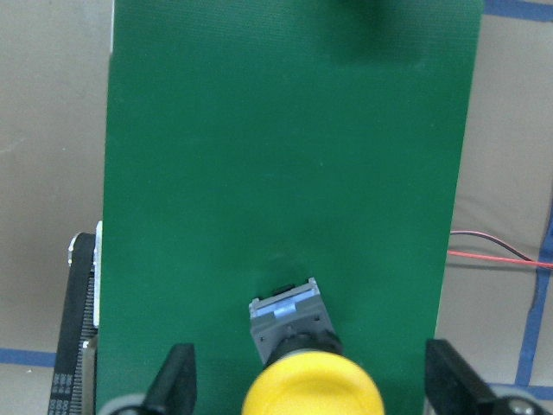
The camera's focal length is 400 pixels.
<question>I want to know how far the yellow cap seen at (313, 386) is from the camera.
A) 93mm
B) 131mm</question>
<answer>B</answer>
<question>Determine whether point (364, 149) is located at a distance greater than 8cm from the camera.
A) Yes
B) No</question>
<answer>A</answer>
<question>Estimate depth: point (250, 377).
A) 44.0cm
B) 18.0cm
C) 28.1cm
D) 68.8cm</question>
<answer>B</answer>
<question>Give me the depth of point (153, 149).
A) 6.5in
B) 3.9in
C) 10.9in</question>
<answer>A</answer>
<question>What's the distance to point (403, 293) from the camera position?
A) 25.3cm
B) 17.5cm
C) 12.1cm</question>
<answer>B</answer>
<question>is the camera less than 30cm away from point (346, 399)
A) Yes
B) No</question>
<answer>A</answer>
